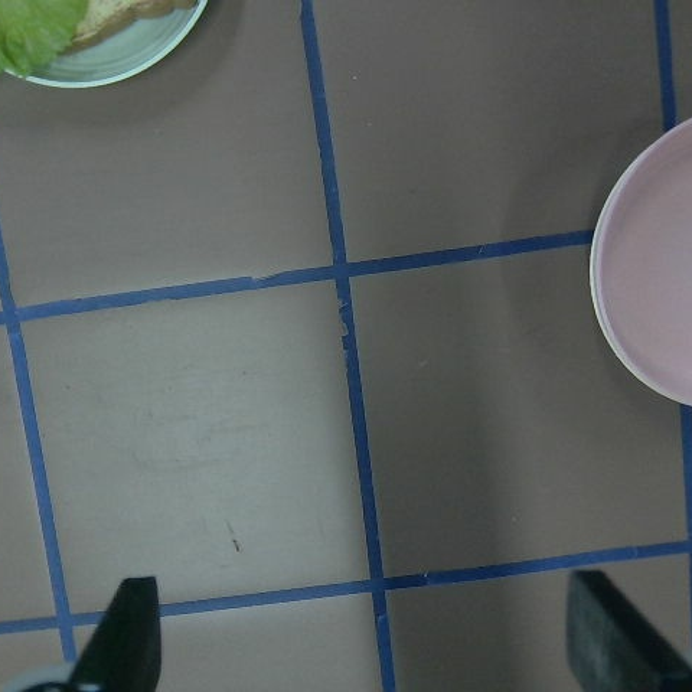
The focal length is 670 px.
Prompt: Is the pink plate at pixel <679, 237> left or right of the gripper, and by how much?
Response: 251 mm to the right.

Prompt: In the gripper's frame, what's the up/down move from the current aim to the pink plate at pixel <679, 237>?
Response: 103 mm up.

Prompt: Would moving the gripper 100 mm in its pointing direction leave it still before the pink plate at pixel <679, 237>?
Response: Yes.

